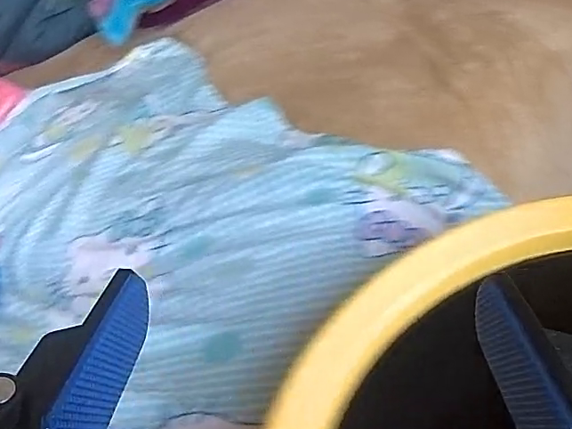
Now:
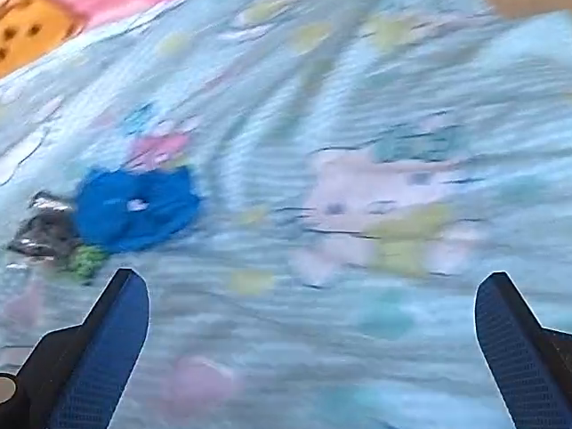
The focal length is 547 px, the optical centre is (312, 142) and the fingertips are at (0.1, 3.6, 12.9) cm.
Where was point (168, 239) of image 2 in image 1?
out of view
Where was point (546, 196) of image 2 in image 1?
[212, 249]
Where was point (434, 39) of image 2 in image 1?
[166, 139]
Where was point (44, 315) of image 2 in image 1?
out of view
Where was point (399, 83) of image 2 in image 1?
[134, 179]
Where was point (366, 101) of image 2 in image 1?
[109, 196]
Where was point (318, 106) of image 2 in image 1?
[76, 205]
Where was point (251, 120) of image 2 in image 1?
[35, 222]
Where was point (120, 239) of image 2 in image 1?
out of view
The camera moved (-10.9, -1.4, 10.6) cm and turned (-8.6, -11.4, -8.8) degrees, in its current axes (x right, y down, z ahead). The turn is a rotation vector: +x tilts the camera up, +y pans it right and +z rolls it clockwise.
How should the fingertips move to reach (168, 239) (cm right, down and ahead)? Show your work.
Match in image 1: out of view, so can't triangulate
Depth ≈ 28.6 cm
Right of the camera ≈ -7.8 cm
Down from the camera ≈ 5.3 cm
From the fingertips = (right, down, depth) - fingertips = (-7.8, 5.3, 28.6) - (0.1, 3.6, 12.9) = (-7.9, 1.7, 15.7) cm
Between the fingers? no
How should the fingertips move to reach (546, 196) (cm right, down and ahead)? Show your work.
Match in image 1: (212, 249)
Lens distortion: too large to triangulate
Depth ≈ 23.5 cm
Right of the camera ≈ 10.8 cm
Down from the camera ≈ 2.5 cm
From the fingertips = (right, down, depth) - fingertips = (10.8, 2.5, 23.5) - (0.1, 3.6, 12.9) = (10.7, -1.1, 10.6) cm
Between the fingers? no
